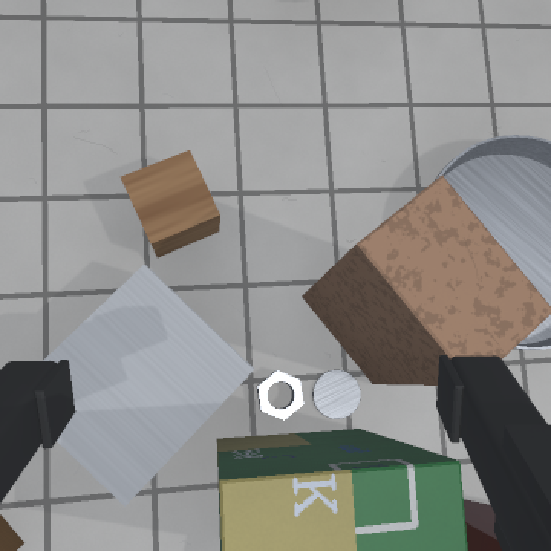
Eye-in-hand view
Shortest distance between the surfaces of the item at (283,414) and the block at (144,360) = 0.7 cm
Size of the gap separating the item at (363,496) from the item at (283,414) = 0.7 cm
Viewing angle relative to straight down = 11 deg
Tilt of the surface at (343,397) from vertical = 90 deg
